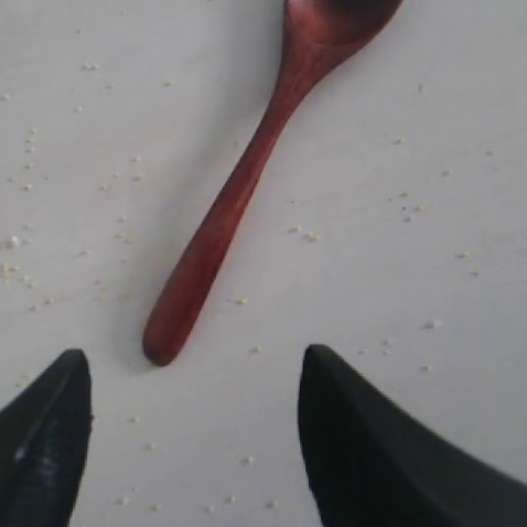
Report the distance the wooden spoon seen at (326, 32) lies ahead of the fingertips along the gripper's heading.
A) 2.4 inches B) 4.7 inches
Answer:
B)
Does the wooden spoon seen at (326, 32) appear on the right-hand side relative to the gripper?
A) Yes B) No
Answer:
A)
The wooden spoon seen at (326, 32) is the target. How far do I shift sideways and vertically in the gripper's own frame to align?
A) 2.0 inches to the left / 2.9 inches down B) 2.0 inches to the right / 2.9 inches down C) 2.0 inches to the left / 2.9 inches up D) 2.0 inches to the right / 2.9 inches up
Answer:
D)
